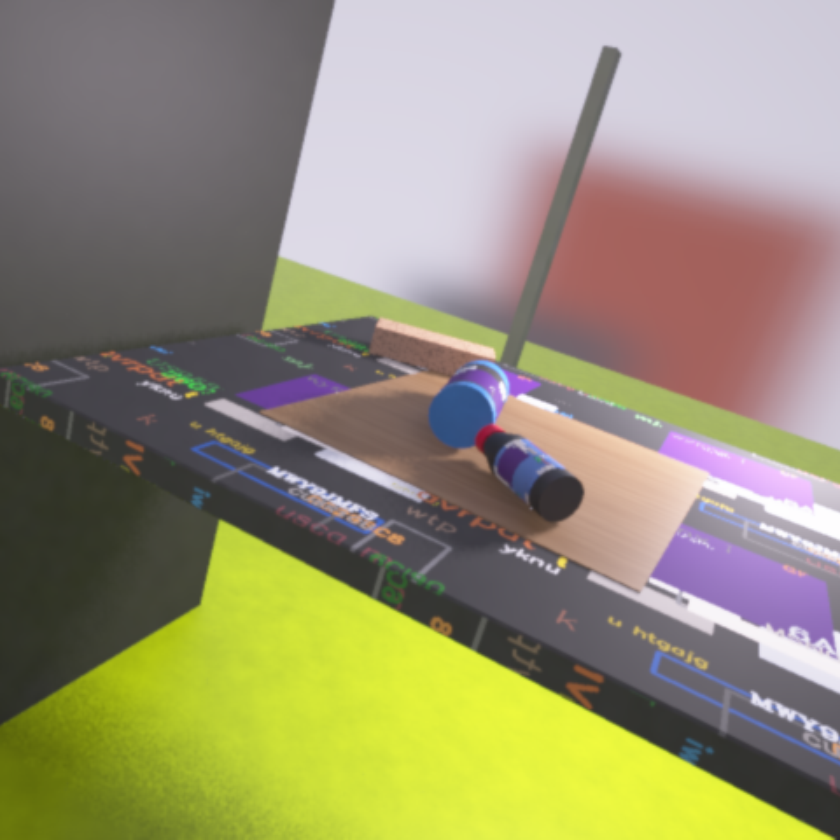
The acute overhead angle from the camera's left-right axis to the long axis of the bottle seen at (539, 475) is 64 degrees.
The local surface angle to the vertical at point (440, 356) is 1 degree.
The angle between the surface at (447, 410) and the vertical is 0 degrees.
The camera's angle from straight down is 73 degrees.
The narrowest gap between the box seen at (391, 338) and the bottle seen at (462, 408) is 9.3 centimetres.
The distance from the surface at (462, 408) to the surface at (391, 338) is 29.8 centimetres.
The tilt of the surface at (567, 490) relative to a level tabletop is 90 degrees.
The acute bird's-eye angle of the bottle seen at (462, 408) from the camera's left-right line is 78 degrees.
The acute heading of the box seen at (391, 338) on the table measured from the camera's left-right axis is 2 degrees.
